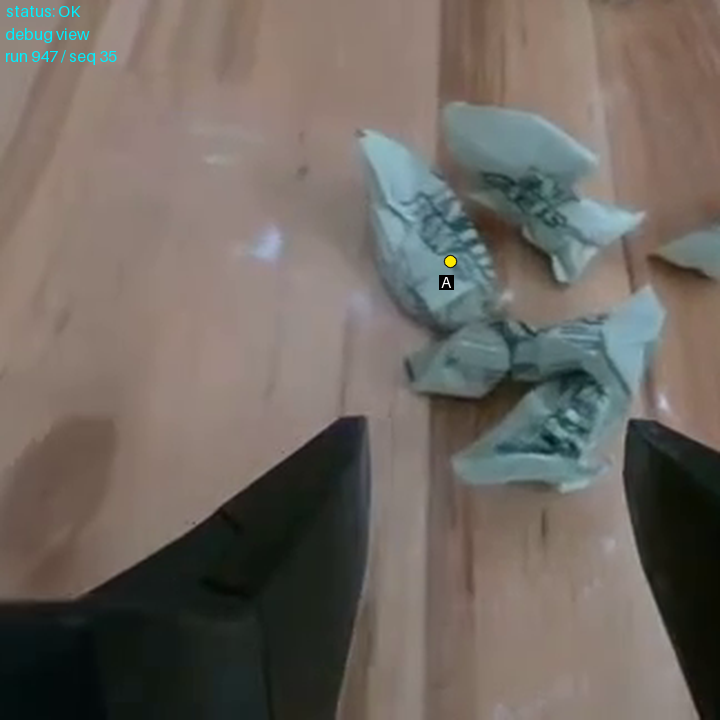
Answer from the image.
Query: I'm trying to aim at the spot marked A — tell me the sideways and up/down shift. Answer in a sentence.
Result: The end effector points straight at the spot marked A after shifting 0.8 cm to the left and 1.5 cm up.
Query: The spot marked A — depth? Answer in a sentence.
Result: The range from the camera to the spot marked A is 15.0 cm.
